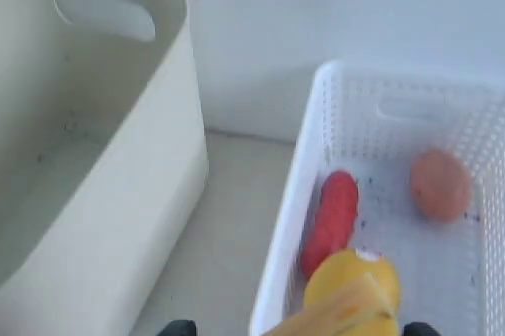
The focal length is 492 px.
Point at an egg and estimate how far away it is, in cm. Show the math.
Position in the image: (439, 184)
Edge pixels: (415, 161), (465, 211)
Apparent size = √((465 - 415)² + (211 - 161)²) = 71 px
Actual size ≈ 5.4 cm
Depth = focal length × actual size / apparent size = 492 × 5.4 / 71 = 37.4 cm
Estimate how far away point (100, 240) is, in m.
0.246
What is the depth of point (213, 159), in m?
0.413
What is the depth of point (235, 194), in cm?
39.3
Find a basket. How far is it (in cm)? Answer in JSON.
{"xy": [419, 241], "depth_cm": 36.4}
